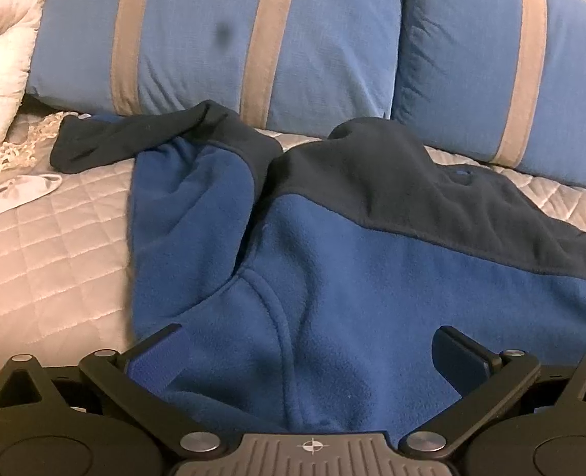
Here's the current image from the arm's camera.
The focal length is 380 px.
The camera depth at the spot at pixel 514,399 is 6.9 cm.
Of the spot at pixel 15,150 and the spot at pixel 358,410, the one farther from the camera is the spot at pixel 15,150.
Between the spot at pixel 415,277 and the spot at pixel 402,382, the one closer to the camera is the spot at pixel 402,382.
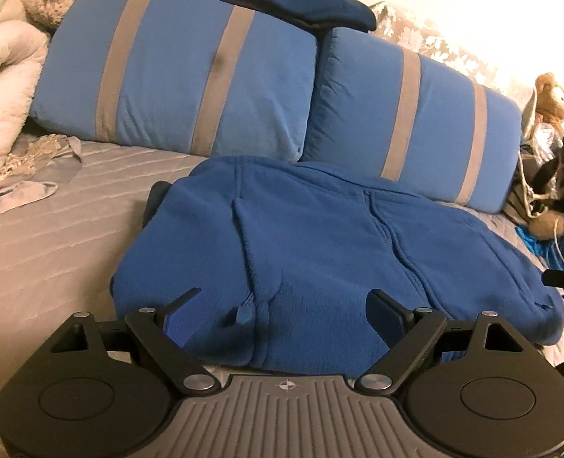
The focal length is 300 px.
The camera depth at the spot at pixel 108,129 is 46.8 cm.
Of the spot at pixel 317,12 and the spot at pixel 306,200, the one farther from the camera is the spot at pixel 317,12.
Between the spot at pixel 270,329 and the spot at pixel 92,325, the one closer to the camera is the spot at pixel 92,325.
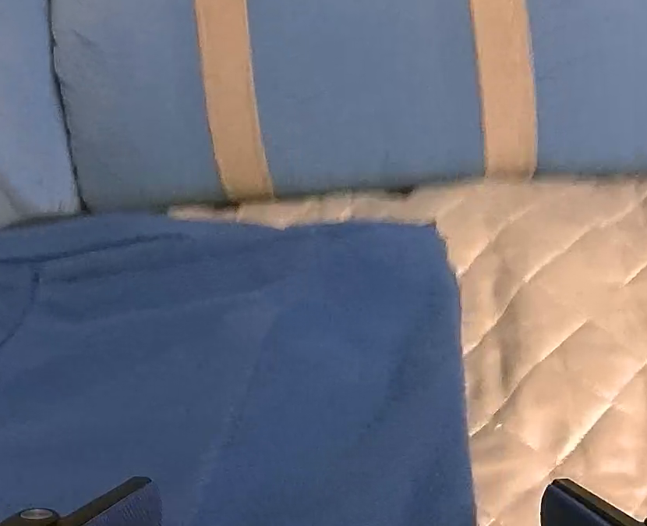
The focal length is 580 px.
The camera depth at the spot at pixel 339,190 is 48.7 cm.
Of the spot at pixel 210,329 and the spot at pixel 342,446, the one farther from the camera is the spot at pixel 210,329.
Between the spot at pixel 279,271 and the spot at pixel 193,485, the one closer to the camera is the spot at pixel 193,485.
